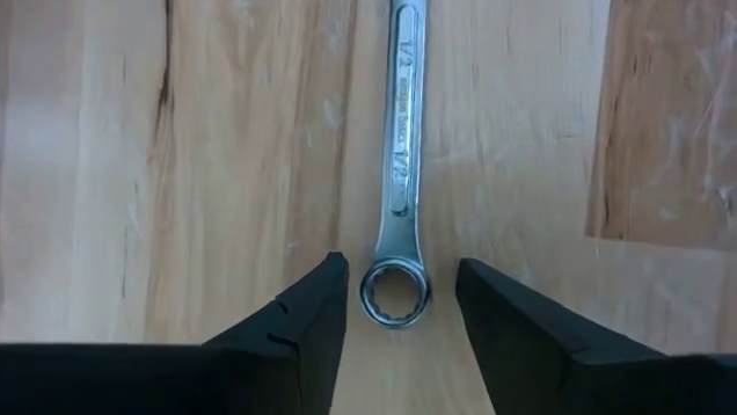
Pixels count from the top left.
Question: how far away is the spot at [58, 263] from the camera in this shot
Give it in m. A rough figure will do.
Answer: 0.13

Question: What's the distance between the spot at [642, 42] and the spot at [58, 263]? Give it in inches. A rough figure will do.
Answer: 7

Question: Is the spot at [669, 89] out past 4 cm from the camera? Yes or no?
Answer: Yes.

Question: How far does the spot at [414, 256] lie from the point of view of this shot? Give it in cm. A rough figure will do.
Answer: 10

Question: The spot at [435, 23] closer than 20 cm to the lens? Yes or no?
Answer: Yes.

